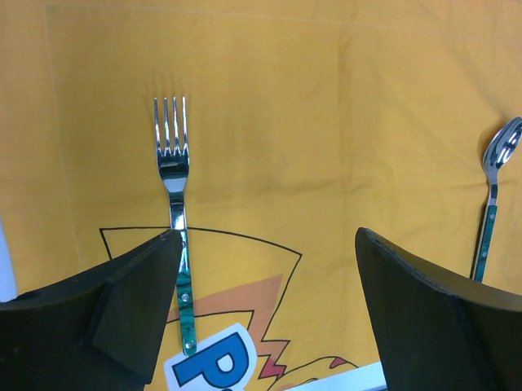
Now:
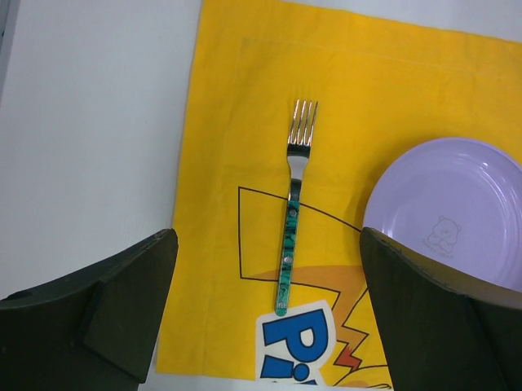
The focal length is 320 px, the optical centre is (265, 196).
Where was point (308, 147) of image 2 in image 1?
[185, 157]
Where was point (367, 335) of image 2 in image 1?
[288, 341]
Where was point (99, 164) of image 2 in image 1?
out of view
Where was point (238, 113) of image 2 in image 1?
[73, 128]
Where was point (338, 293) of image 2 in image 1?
[251, 312]
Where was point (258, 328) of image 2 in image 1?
[167, 372]
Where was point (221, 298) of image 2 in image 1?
hidden
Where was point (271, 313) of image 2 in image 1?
[179, 353]
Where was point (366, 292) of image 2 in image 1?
[282, 303]
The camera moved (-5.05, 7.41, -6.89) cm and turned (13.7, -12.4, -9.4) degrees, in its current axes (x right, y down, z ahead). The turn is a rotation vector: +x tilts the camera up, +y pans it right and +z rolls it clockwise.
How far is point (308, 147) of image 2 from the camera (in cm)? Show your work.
In image 1: (185, 157)
Lens distortion: small
With the camera's turn undone = (185, 157) rotated by (-13.7, 12.4, 9.4) degrees = (257, 227)
Shift in y = 227 − 147 = 80 px
Pixels from centre = 227 − 196 = 31 px
Depth = (focal length × move down − pixels from centre × move ahead) ÷ shift = (320 × 7.41 − 31 × (-6.89)) ÷ 80 = (2371.2 − (-213.59)) ÷ 80 = 2584.79 ÷ 80 = 32.3 cm
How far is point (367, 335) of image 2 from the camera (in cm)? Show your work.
In image 1: (288, 341)
Lens distortion: small
With the camera's turn undone = (288, 341) rotated by (-13.7, 12.4, 9.4) degrees = (333, 463)
Shift in y = 463 − 335 = 128 px
Pixels from centre = 463 − 196 = 267 px
Depth = (focal length × move down − pixels from centre × move ahead) ÷ shift = (320 × 7.41 − 267 × (-6.89)) ÷ 128 = (2371.2 − (-1839.63)) ÷ 128 = 4210.83 ÷ 128 = 32.9 cm
